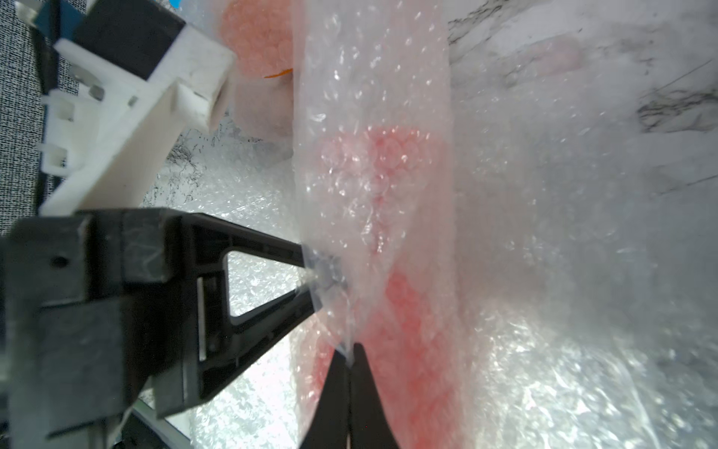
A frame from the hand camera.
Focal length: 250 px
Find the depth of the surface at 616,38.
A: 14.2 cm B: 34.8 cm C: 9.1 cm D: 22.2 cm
A: 14.2 cm

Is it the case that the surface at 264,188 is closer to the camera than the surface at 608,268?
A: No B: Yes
A: No

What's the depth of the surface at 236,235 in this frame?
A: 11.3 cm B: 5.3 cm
A: 11.3 cm

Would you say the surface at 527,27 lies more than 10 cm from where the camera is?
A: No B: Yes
B: Yes

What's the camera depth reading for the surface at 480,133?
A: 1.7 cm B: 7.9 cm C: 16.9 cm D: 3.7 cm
C: 16.9 cm

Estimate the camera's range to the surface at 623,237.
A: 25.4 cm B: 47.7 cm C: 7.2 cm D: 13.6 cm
D: 13.6 cm

